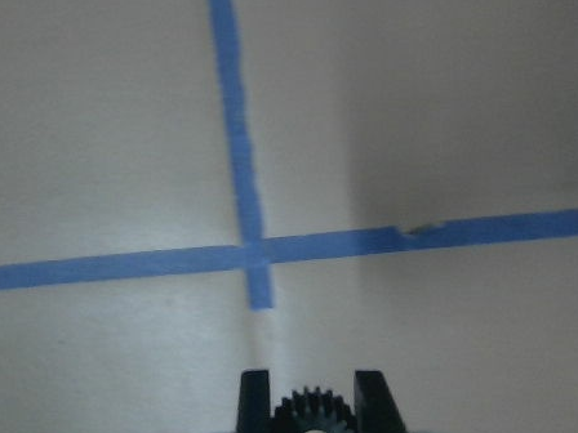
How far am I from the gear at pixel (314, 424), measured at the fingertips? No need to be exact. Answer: 16 mm in a straight line.
